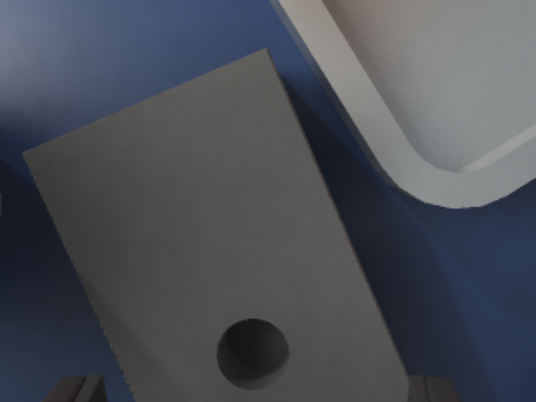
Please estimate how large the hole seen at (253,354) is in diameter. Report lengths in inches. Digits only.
0.6
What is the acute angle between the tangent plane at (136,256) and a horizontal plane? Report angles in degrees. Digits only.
0
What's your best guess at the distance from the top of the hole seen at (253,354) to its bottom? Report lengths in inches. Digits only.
0.6
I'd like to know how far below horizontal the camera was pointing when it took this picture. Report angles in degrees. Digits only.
84
